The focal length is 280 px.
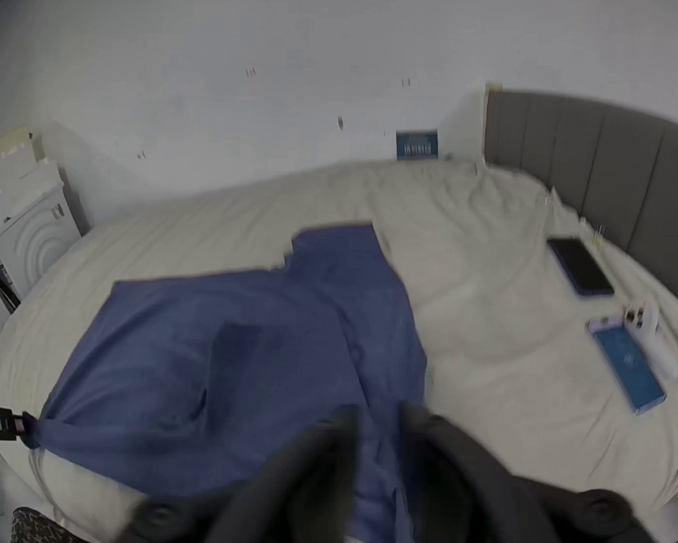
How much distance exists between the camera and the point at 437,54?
0.845 meters

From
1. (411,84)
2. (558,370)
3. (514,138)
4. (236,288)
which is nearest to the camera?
(558,370)

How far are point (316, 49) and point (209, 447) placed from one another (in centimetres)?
122.0

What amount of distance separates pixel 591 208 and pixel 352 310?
21.27 inches

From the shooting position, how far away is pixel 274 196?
2.751 ft

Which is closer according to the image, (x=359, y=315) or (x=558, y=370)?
(x=558, y=370)

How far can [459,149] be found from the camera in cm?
106.4

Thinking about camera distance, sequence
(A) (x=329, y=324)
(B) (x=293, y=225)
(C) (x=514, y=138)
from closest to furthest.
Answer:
(A) (x=329, y=324) < (B) (x=293, y=225) < (C) (x=514, y=138)

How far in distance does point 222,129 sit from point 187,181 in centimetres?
30.6

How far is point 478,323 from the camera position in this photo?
324mm

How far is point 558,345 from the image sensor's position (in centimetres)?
26.5

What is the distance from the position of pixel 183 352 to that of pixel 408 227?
18.10 inches

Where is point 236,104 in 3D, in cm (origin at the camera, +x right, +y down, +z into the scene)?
(-45.1, -69.0, 99.2)

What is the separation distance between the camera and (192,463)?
22.8 cm

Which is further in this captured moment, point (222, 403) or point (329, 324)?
point (329, 324)

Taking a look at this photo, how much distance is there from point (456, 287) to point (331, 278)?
0.192 meters

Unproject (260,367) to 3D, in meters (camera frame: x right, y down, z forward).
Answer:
(-0.099, 0.114, 0.319)

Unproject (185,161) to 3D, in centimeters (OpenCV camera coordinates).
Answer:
(-72.7, -50.9, 112.4)

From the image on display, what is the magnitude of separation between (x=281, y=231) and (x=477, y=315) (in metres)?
0.447

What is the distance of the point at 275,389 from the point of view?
0.960 ft

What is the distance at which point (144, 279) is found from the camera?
0.558m

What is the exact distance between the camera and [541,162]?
1.877 ft

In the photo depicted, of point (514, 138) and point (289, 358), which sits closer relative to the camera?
point (289, 358)
